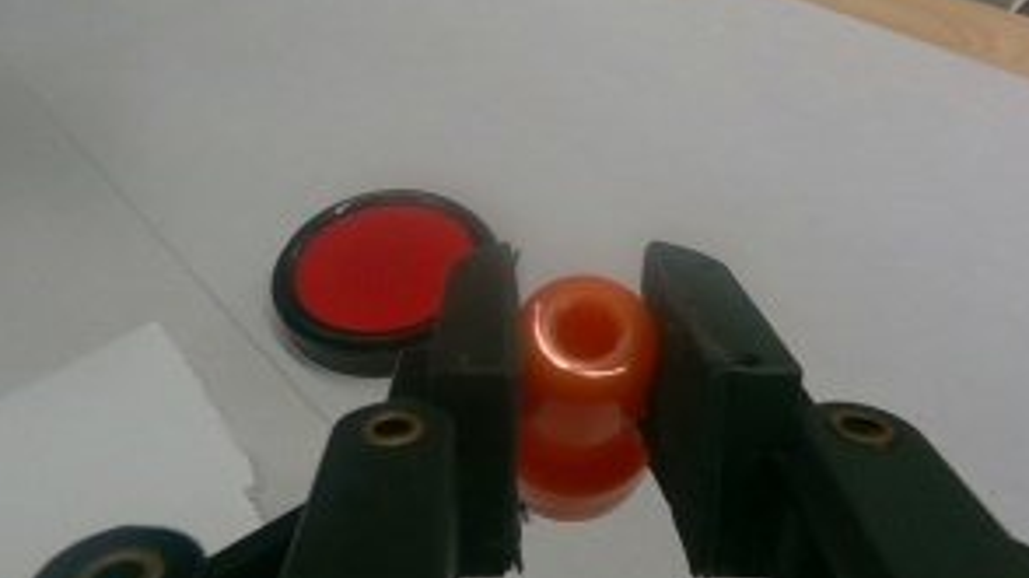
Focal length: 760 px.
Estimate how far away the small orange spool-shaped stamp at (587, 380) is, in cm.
9.4
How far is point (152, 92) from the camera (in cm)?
33.2
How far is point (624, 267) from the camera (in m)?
0.245
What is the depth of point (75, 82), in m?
0.342
